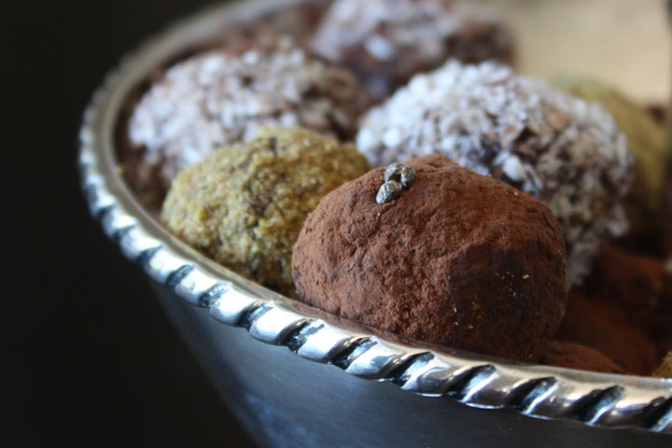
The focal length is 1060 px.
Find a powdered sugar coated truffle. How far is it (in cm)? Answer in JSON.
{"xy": [513, 145], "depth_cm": 14.7}
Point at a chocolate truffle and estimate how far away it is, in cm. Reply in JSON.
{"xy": [438, 261], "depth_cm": 12.0}
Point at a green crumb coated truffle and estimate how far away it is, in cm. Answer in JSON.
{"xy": [259, 199], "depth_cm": 14.1}
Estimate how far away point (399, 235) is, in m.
0.122
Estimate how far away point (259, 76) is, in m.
0.172
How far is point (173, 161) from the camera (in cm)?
17.0
